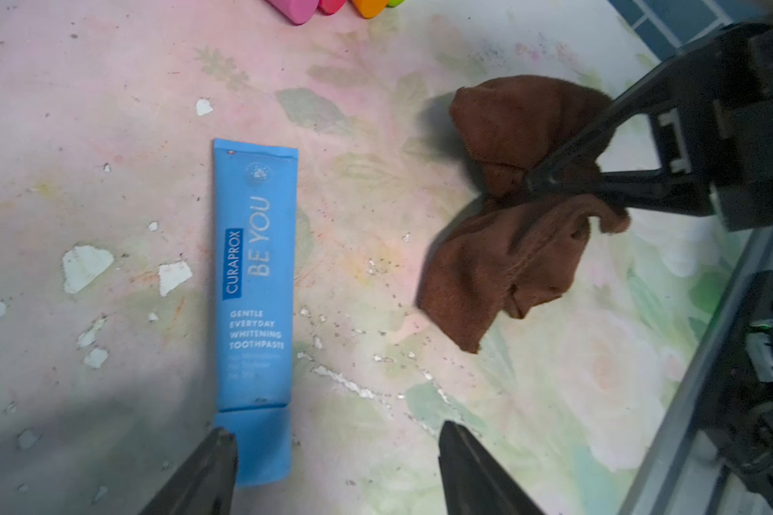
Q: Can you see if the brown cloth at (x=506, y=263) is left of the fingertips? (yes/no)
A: No
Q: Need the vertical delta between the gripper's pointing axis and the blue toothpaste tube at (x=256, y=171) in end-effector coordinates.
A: A correction of 4.4 cm up.
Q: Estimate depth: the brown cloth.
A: It's 16.5 cm away.
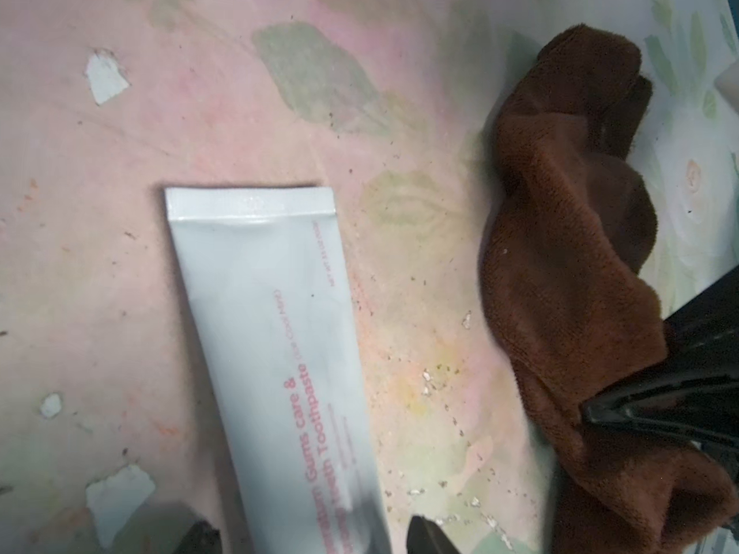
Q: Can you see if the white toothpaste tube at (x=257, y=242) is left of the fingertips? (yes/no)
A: Yes
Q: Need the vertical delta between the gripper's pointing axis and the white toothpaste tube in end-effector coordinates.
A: A correction of 5.2 cm up.
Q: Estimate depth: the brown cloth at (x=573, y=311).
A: It's 14.6 cm away.
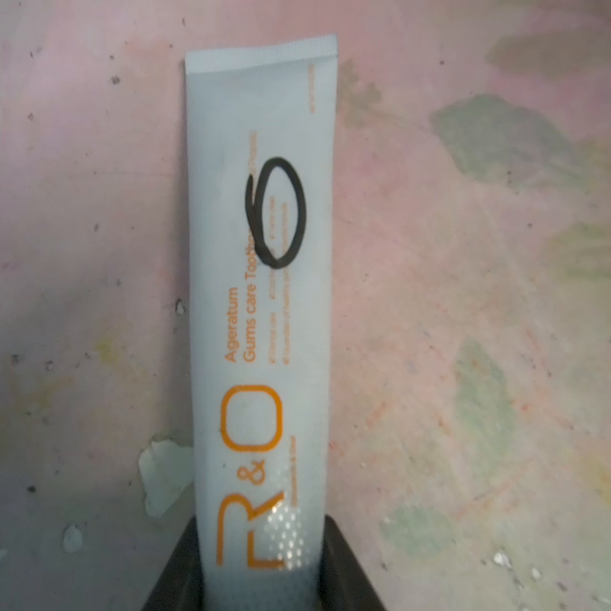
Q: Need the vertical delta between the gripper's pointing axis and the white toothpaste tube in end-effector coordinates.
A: A correction of 9.8 cm up.
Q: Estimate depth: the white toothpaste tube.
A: It's 10.1 cm away.
